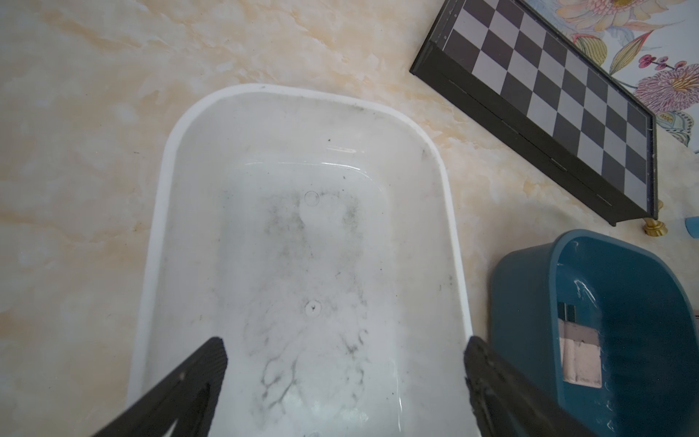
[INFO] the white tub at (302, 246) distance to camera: 0.189 m
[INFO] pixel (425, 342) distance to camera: 0.172 m
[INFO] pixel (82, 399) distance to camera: 0.135 m
